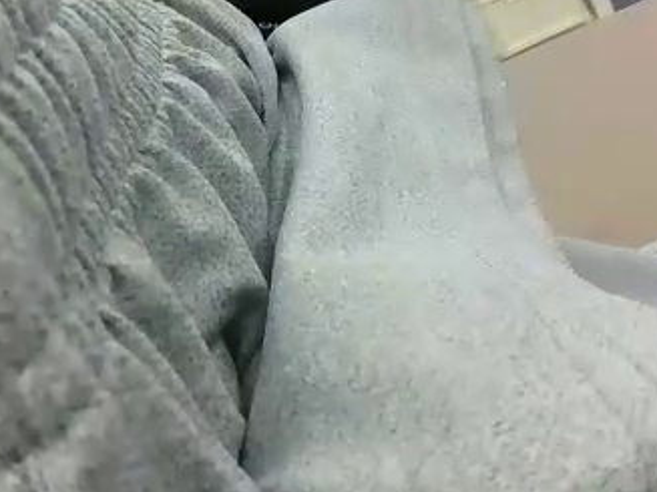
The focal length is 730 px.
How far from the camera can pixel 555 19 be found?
1.737m

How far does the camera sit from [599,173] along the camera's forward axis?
52.8 centimetres

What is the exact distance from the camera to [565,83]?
2.134 feet

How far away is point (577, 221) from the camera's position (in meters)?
0.500
